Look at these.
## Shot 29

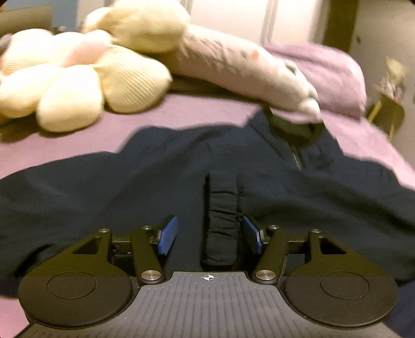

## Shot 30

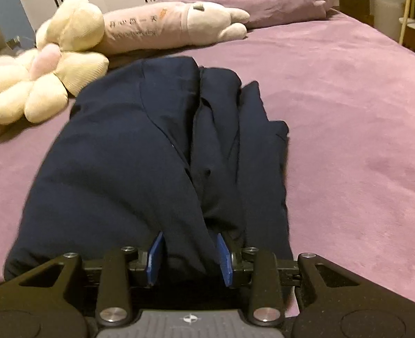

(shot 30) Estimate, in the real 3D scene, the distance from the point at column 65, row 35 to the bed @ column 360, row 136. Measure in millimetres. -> 839 millimetres.
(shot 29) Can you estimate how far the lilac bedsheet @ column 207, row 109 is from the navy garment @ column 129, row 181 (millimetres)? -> 287 millimetres.
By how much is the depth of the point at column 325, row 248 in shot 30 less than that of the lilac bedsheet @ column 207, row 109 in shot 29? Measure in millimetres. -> 204 millimetres.
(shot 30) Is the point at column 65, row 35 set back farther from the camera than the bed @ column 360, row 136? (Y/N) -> Y.
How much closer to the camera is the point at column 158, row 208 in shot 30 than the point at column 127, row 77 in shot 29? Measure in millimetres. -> 188 millimetres.
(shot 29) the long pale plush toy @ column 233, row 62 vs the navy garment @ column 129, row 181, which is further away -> The long pale plush toy.
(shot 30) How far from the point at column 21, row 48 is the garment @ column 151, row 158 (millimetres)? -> 2503 millimetres.
